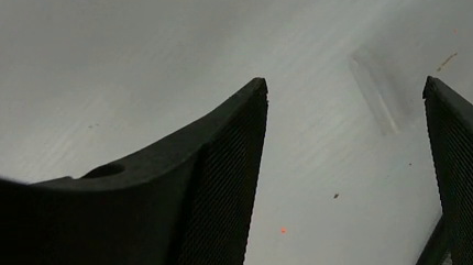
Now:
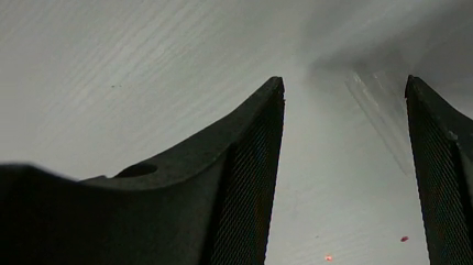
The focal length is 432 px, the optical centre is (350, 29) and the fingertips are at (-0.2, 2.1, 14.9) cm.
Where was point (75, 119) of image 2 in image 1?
[54, 164]
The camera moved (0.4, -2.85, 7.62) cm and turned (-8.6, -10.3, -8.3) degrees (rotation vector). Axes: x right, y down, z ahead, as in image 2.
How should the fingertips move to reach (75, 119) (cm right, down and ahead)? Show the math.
Same point in image 1: (54, 164)
Lens distortion: small
Corrected for the turn = (54, 164) rotated by (8.6, 10.3, 8.3) degrees = (153, 53)
Parallax in x = 153 - 75 = 78 px
Pixels from centre = 153 - 350 = -197 px
Depth = (focal length * move right - pixels from centre * move ahead) / parallax = (432 * 0.4 - (-197) * 7.62) / 78 = (172.8 - (-1501.14)) / 78 = 1673.94 / 78 = 21.5 cm
Right of the camera ≈ -13.9 cm
Down from the camera ≈ 4.5 cm
From the fingertips = (right, down, depth) - fingertips = (-13.9, 4.5, 21.5) - (-0.2, 2.1, 14.9) = (-13.7, 2.4, 6.6) cm
If I closed now, would that point be between the fingertips? no
